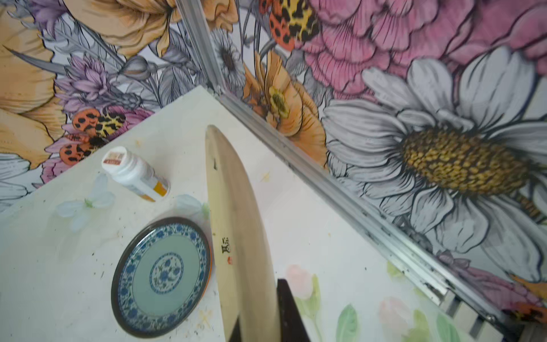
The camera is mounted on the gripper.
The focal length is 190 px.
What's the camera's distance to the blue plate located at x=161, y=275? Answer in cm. Roughly 29.1cm from the viewpoint.
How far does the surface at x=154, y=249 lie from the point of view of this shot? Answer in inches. Roughly 12.2in.
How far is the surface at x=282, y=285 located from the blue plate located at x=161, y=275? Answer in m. Approximately 0.280m.
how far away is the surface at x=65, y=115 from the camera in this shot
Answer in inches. 14.8in, roughly.
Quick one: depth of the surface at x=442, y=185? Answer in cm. The camera is 23.6cm from the surface at x=442, y=185.
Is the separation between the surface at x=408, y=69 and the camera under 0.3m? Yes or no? yes
